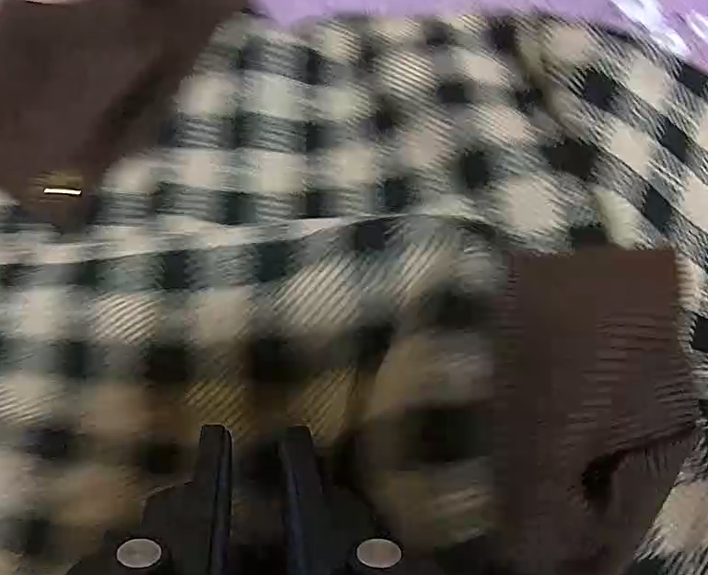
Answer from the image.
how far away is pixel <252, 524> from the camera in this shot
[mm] 115 millimeters or so.
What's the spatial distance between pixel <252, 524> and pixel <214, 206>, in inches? It comes to 3.7 inches.
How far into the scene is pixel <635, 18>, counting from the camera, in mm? Its depth is about 211 millimeters.
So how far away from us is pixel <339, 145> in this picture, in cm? That's 17.0 centimeters.
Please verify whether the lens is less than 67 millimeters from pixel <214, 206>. no
